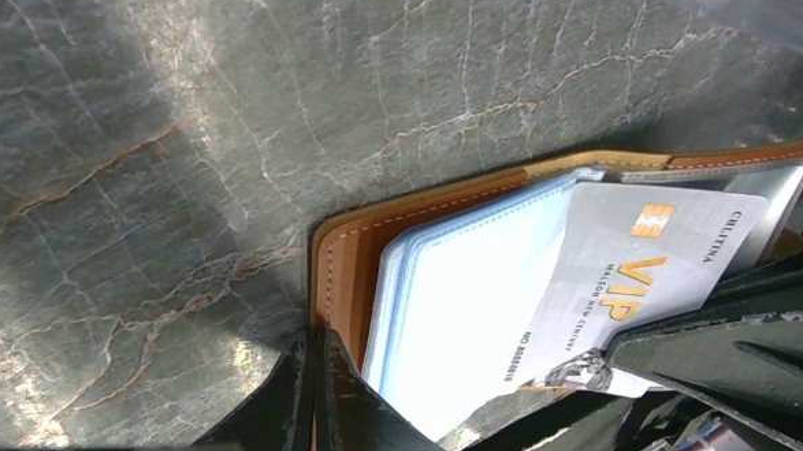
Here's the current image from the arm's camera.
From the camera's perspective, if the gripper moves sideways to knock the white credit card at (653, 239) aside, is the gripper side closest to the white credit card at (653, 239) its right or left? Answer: Right
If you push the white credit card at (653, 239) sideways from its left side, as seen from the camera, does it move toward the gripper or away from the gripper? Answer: Away from the gripper
